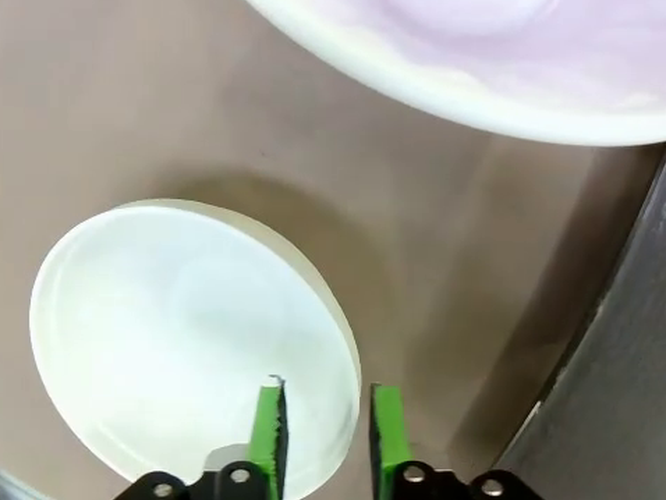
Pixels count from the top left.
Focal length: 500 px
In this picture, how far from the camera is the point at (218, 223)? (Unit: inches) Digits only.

5.9

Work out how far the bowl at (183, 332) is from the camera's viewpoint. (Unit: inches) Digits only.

7.0

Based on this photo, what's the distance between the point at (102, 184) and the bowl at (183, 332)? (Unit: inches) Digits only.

2.6

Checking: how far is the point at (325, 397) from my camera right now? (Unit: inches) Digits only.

6.5

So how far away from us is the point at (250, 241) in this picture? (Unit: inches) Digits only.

5.8

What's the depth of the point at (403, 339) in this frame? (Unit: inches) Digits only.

7.3

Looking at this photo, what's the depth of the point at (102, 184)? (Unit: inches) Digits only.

7.1

